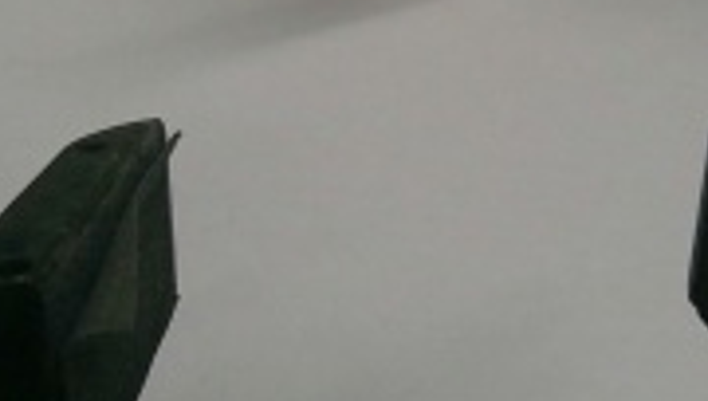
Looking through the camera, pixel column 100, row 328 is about 0.077 meters away.
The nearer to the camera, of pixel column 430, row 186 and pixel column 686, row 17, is pixel column 430, row 186.
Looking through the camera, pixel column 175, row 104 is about 0.238 meters away.
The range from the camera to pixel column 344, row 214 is 0.223 meters.
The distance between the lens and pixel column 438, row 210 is 0.230 meters.
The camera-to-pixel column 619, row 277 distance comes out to 0.227 meters.
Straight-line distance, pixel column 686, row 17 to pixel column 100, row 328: 0.299 meters.
